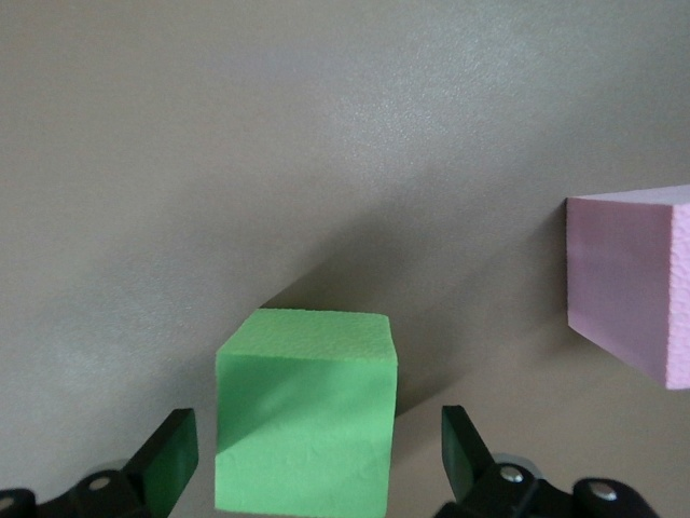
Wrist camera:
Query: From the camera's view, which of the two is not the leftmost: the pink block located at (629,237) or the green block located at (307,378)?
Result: the pink block
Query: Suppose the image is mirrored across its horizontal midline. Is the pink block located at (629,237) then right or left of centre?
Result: right
